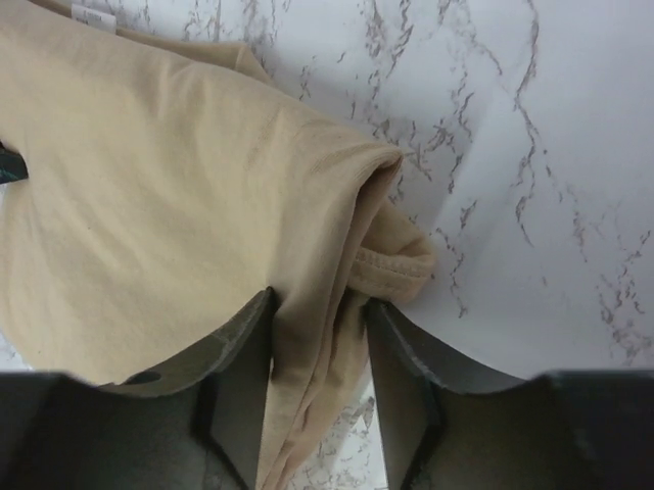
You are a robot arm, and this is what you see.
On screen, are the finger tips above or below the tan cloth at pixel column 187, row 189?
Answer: Below
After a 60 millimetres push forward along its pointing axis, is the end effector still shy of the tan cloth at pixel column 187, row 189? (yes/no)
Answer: No
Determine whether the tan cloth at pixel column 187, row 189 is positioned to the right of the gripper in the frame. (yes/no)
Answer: No
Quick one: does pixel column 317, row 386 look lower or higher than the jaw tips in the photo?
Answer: Lower
